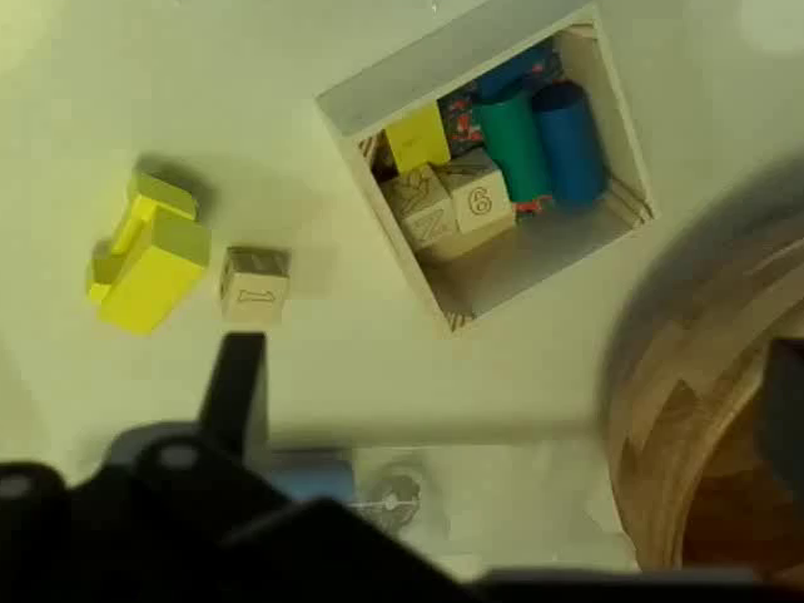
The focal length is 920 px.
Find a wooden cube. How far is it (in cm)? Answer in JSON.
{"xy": [256, 286], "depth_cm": 48.1}
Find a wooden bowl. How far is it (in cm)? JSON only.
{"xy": [695, 371], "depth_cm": 45.4}
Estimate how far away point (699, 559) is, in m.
0.57
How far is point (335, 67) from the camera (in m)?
0.46
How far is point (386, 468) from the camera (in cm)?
59.3
